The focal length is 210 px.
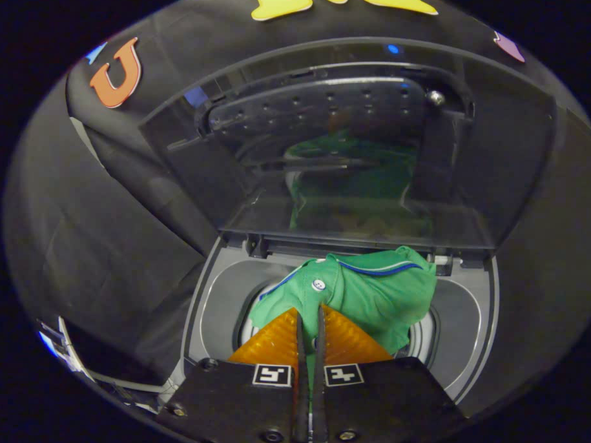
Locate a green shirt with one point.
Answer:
[372, 294]

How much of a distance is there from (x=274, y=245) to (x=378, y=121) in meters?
0.197

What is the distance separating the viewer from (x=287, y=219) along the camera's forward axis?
0.228m

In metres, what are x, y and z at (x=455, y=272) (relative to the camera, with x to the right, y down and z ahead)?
(0.163, 0.060, 0.160)

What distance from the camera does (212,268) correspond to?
25.7 centimetres

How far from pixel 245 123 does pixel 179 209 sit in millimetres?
852

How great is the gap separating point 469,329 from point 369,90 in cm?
25.8

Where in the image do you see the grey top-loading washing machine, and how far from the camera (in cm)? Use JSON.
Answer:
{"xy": [217, 301], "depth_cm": 23.7}

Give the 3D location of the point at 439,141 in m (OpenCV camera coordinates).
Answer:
(0.100, -0.066, 0.110)

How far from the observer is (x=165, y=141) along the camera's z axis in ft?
0.586

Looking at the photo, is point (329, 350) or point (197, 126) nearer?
point (329, 350)

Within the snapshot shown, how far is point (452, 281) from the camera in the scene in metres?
0.153

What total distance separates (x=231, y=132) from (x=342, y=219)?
141mm

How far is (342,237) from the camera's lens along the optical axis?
21.9cm

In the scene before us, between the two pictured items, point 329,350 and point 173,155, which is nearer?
point 329,350

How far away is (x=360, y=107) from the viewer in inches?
4.29

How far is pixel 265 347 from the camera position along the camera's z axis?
0.281 ft

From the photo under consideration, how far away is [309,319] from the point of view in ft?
0.390

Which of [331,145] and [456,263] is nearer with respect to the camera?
[331,145]
